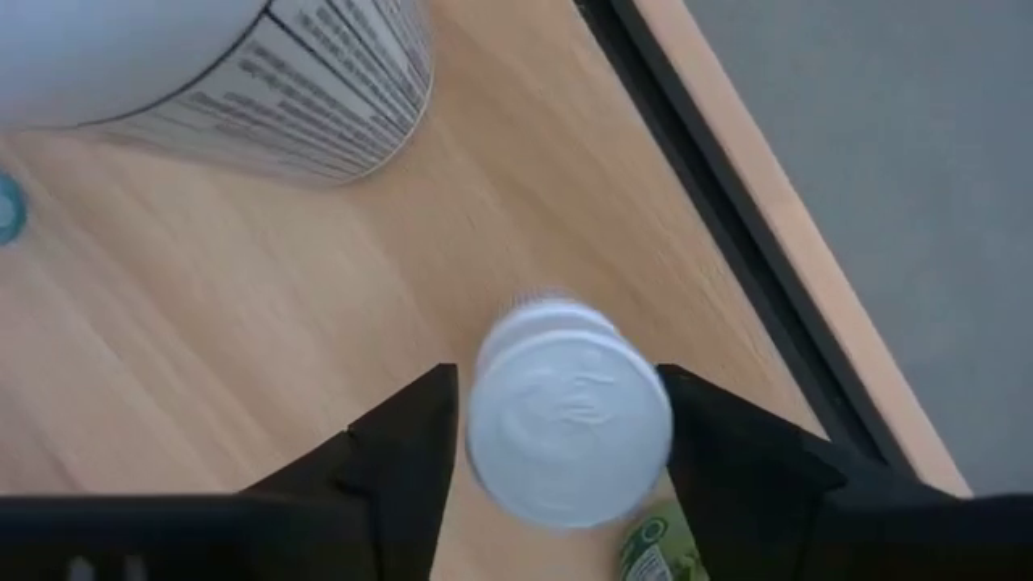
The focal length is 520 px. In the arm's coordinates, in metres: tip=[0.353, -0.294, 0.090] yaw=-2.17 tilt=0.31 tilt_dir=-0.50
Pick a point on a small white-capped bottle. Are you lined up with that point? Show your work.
Small white-capped bottle: at (565, 428)
Where the gripper would land: (561, 384)
Gap right in the picture ~ -0.001 m
Gap up in the picture ~ -0.003 m
Picture right, in the arm's axes = (cos(yaw), sin(yaw)) = (cos(-2.17), sin(-2.17)) = (-0.564, -0.826)
Picture up, in the arm's axes = (-sin(yaw), cos(yaw)) = (0.826, -0.564)
Move = gap right * picture right + gap up * picture up = -0.001 * (-0.564, -0.826) + (-0.003) * (0.826, -0.564) = (-0.002, 0.003) m
New position = tip + move = (0.353, -0.294) + (-0.002, 0.003) = (0.351, -0.291) m
Distance to move = sqrt((-0.002)**2 + 0.003**2) = 0.004 m
Lined up (within 0.02 m)? 0.004 < 0.02, so yes
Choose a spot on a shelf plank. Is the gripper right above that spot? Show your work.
Shelf plank: at (242, 323)
Where the gripper would land: (561, 384)
Gap right in the picture ~ -0.091 m
Gap up in the picture ~ 0.007 m
Picture right, in the arm's axes = (cos(yaw), sin(yaw)) = (cos(-2.17), sin(-2.17)) = (-0.564, -0.826)
Picture up, in the arm's axes = (-sin(yaw), cos(yaw)) = (0.826, -0.564)
Move = gap right * picture right + gap up * picture up = -0.091 * (-0.564, -0.826) + 0.007 * (0.826, -0.564) = (0.057, 0.071) m
New position = tip + move = (0.353, -0.294) + (0.057, 0.071) = (0.410, -0.223) m
Distance to move = sqrt(0.057**2 + 0.071**2) = 0.091 m
Lined up (within 0.02 m)? 0.091 >= 0.02, so no
